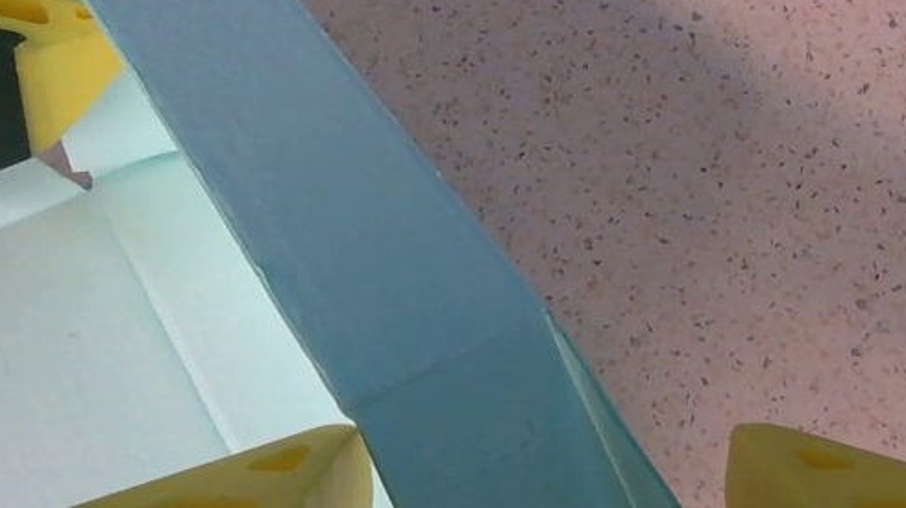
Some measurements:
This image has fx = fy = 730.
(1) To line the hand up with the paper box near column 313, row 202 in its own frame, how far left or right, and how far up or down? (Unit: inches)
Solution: Move 1.4 inches to the left and 0.8 inches up.
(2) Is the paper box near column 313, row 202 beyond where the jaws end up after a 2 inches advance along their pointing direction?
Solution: No
